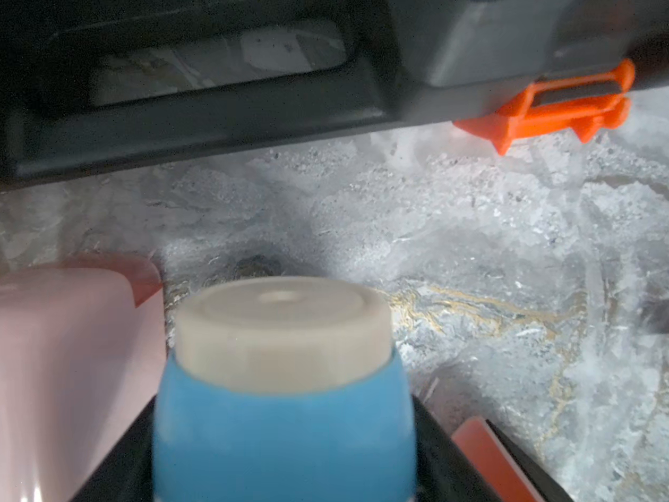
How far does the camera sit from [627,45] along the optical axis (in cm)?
9.9

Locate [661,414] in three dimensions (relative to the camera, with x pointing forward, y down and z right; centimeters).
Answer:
(18.0, 6.4, 13.7)

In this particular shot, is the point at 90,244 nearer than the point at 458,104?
No

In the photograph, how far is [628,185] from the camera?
6.43 inches

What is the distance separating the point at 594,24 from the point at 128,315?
0.152 m

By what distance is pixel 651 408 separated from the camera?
179 mm

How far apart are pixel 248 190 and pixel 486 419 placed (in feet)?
0.444

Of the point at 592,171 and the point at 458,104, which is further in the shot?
the point at 592,171

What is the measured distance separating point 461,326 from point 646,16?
115 millimetres

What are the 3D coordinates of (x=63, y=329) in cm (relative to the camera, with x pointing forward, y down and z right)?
(8.6, 1.9, -7.0)

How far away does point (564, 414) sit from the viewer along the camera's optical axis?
0.177m

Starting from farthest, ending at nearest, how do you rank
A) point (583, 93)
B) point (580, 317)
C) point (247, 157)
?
point (580, 317) → point (247, 157) → point (583, 93)

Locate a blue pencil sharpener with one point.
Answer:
(283, 443)

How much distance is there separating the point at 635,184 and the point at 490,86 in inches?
4.42

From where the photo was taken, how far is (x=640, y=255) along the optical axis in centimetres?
16.8

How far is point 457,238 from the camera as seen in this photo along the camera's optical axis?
0.161 m

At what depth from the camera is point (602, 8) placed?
0.082 meters

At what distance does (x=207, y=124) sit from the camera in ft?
0.329
